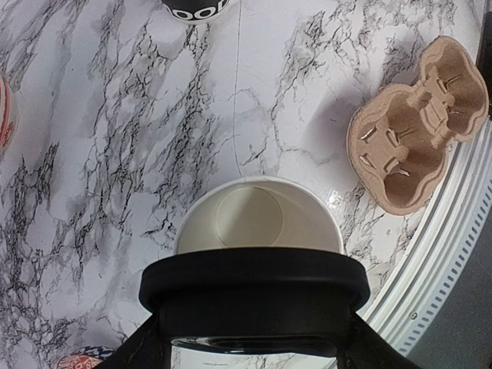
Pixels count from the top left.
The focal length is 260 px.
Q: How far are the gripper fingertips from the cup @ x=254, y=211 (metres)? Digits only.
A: 0.135
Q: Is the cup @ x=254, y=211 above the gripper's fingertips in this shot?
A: yes
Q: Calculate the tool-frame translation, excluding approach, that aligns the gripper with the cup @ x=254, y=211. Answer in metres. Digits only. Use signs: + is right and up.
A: (0.001, -0.023)
